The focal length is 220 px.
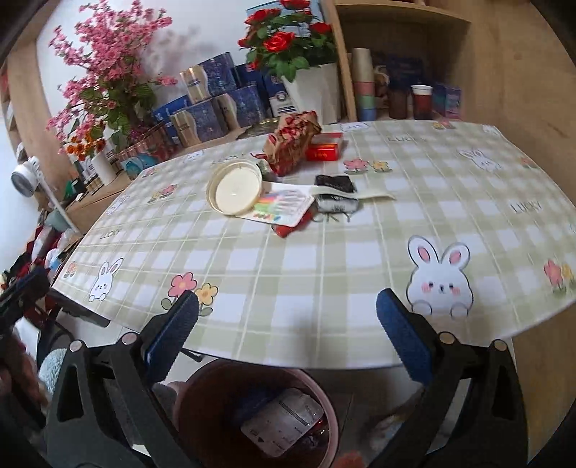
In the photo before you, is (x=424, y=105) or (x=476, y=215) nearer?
(x=476, y=215)

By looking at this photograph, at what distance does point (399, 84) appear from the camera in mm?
629

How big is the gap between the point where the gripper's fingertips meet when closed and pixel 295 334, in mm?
64

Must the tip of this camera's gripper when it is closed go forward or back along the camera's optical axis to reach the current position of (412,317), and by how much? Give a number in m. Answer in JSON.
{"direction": "back", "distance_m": 0.052}

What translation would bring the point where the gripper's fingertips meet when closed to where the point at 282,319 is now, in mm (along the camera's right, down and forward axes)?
(-6, 41, 53)

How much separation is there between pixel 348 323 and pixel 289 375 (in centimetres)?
20.0

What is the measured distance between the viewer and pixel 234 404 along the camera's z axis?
0.330 metres

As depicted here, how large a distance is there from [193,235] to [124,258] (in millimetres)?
154

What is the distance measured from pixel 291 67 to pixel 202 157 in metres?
0.338

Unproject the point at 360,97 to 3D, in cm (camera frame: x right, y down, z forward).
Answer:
(20.4, -37.9, 52.5)

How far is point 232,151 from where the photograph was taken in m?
0.531

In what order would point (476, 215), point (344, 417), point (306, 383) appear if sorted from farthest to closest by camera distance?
point (344, 417)
point (306, 383)
point (476, 215)

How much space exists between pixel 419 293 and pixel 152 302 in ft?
0.955

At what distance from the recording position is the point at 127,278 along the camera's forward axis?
0.267m

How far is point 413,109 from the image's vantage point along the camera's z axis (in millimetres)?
530

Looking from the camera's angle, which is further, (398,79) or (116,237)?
(398,79)

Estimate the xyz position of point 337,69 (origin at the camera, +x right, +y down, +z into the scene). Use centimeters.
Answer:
(13.9, -45.8, 49.6)

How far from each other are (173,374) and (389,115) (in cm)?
115.0

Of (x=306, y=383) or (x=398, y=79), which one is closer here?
(x=306, y=383)

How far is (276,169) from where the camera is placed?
349 mm

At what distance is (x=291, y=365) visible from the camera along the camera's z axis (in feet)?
0.492

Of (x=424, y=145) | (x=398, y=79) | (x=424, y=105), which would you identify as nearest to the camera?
(x=424, y=145)

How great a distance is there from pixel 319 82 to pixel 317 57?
76mm

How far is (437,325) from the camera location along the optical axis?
0.140 metres

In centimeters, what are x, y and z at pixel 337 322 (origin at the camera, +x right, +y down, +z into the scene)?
(4.0, 7.6, 16.9)

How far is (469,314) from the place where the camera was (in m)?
0.134

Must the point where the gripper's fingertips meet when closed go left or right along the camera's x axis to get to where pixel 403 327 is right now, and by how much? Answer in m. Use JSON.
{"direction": "right", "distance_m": 0.047}
